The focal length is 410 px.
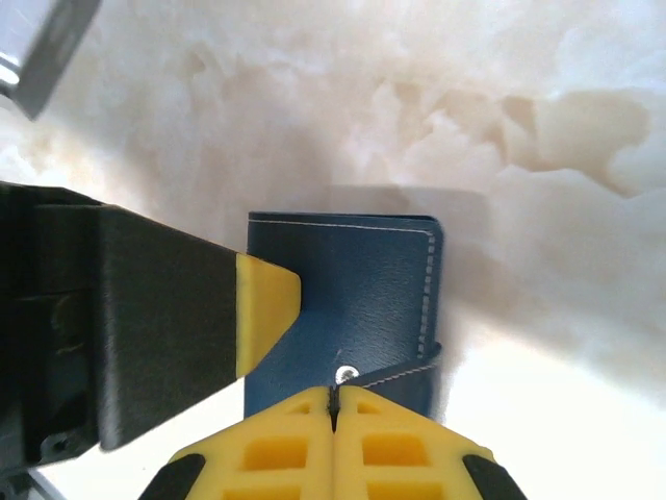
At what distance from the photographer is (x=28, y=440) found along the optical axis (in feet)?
0.30

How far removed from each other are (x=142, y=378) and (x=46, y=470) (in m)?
0.23

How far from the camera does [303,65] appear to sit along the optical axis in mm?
155

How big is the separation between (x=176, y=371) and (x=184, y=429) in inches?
4.57

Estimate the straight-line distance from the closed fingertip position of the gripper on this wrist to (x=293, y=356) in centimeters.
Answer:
5.9

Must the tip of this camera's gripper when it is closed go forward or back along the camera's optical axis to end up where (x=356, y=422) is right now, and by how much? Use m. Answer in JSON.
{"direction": "back", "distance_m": 0.020}

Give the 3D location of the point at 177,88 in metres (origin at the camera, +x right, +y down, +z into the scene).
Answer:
(-0.069, -0.074, 0.181)

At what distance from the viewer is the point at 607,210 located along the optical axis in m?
0.12

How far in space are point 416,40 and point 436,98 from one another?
21 mm

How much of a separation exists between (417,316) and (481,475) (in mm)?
66

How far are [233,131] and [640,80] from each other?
14.0 cm

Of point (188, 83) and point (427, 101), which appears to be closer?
point (427, 101)

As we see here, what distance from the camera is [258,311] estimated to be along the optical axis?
119mm

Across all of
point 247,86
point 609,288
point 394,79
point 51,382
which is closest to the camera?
point 51,382

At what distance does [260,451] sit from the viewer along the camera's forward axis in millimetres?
71

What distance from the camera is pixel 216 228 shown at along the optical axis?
0.587 ft

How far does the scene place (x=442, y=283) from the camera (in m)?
0.14

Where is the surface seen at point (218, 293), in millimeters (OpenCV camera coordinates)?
(-30, 10, 107)

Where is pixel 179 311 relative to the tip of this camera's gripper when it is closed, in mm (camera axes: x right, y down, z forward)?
(-38, -21, 7)

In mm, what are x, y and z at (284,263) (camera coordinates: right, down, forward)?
(-18, 3, 150)

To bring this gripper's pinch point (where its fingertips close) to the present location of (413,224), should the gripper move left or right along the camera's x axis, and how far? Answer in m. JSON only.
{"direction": "right", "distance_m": 0.023}

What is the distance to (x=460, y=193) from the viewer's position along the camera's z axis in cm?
13.6

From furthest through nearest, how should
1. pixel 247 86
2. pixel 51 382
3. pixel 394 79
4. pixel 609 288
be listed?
pixel 247 86 > pixel 394 79 > pixel 609 288 > pixel 51 382

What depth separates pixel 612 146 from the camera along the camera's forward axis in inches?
4.61

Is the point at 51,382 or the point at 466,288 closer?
the point at 51,382

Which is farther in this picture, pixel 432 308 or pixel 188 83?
pixel 188 83

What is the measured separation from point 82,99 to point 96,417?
0.581 feet
